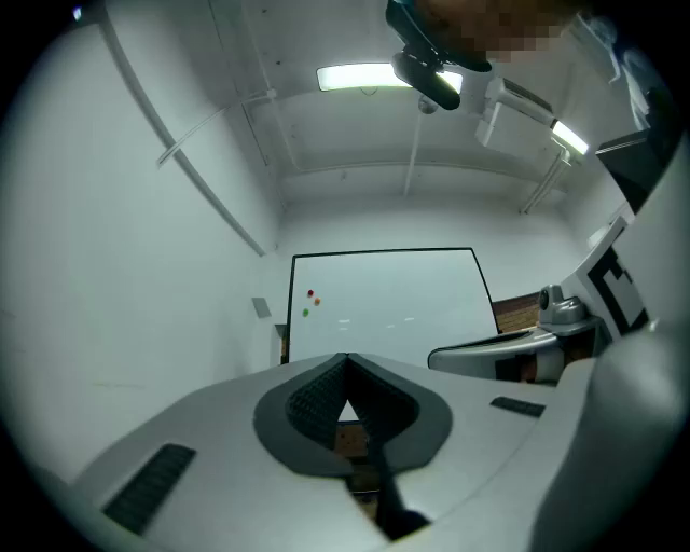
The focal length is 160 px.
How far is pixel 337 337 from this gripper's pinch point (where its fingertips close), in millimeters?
697

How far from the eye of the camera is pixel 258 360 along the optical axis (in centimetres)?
128.8

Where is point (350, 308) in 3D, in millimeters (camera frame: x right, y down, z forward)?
(28, 170, 817)

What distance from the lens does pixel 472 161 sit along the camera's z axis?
167.6cm

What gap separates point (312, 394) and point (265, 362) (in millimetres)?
1596

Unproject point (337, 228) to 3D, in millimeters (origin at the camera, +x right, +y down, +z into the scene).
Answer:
(-90, -578, 1920)

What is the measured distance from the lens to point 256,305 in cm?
141.9

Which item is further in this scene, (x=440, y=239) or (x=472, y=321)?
(x=440, y=239)

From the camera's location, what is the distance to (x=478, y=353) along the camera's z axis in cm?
8.4

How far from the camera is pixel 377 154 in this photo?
1753mm

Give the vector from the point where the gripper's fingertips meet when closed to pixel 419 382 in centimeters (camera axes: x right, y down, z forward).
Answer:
(2.5, -0.6, -4.9)

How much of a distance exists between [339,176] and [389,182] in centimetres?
68.2

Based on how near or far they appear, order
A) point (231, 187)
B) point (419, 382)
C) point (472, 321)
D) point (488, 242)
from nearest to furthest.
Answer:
point (419, 382), point (472, 321), point (231, 187), point (488, 242)

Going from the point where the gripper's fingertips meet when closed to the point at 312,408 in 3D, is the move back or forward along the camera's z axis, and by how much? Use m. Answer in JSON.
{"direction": "back", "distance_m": 0.045}

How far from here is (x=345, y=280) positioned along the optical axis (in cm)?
88.2

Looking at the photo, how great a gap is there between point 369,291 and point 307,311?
1.106 ft

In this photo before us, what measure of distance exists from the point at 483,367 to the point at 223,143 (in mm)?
1764

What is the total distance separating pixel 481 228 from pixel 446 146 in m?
1.187

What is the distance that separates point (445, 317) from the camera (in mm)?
774

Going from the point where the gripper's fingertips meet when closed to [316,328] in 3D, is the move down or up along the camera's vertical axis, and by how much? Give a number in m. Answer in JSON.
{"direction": "down", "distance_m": 0.209}

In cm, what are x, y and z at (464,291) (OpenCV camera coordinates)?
(69.6, 9.4, 83.0)

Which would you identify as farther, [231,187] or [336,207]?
[336,207]

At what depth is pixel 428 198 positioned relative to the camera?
6.763 ft

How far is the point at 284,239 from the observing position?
6.272ft

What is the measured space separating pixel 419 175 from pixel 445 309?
1924 mm

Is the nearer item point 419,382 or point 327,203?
point 419,382

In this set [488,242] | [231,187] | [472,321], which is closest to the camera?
[472,321]
